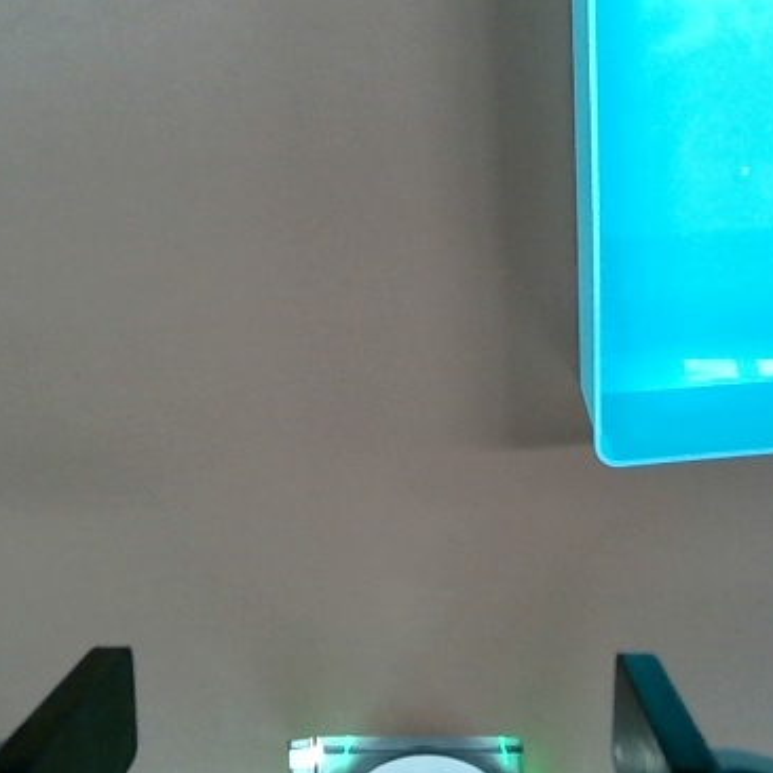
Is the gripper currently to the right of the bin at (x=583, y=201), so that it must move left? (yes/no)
no

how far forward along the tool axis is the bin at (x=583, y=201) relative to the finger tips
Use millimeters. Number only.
352

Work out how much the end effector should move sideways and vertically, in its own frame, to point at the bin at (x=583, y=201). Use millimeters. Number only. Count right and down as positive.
105, -123

